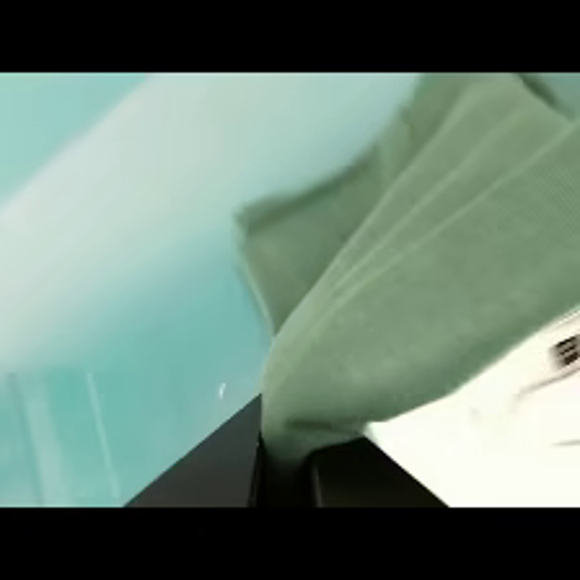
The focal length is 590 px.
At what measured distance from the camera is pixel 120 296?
1.745 ft

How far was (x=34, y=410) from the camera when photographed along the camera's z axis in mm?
566

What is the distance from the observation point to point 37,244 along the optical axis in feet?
1.858

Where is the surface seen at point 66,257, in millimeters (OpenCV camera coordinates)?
(-174, -60, 555)

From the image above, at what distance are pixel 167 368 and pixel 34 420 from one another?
0.515ft

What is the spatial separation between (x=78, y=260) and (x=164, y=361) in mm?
131

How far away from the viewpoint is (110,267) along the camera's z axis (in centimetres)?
53.4

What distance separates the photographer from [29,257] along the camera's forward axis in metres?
0.572

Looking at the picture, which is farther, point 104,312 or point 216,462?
point 104,312

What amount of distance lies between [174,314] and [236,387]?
0.087 m

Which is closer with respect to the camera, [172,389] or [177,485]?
[177,485]

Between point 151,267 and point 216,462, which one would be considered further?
point 151,267

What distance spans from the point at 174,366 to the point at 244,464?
382 mm

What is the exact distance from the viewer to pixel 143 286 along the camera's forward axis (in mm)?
521

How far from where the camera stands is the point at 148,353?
0.515 m

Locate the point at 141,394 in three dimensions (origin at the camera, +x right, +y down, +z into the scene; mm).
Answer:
(-95, 63, 512)

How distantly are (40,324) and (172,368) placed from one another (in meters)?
0.157

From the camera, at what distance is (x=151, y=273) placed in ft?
1.695

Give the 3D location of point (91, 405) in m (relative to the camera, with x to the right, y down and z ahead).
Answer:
(-0.144, 0.075, 0.534)

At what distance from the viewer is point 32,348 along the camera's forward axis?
0.574m

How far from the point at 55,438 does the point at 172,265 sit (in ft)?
0.653
